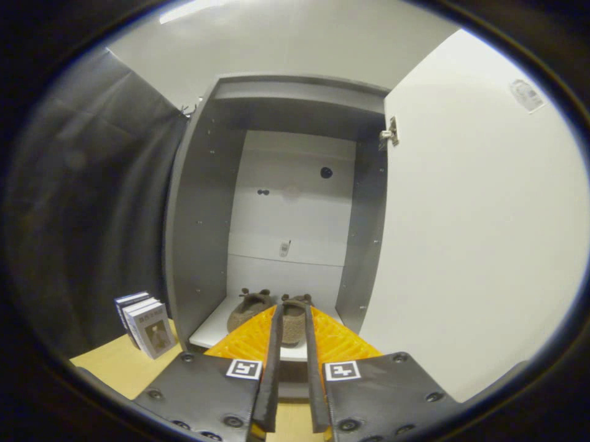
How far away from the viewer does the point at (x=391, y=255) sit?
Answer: 27.7 centimetres or so.
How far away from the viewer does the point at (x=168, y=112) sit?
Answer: 71.7 centimetres or so.
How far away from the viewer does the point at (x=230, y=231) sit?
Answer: 57.9 centimetres or so.
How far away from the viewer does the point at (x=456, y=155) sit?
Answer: 15.0 centimetres or so.
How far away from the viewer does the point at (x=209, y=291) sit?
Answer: 43.3 centimetres or so.
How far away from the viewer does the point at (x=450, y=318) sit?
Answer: 12.8 centimetres or so.
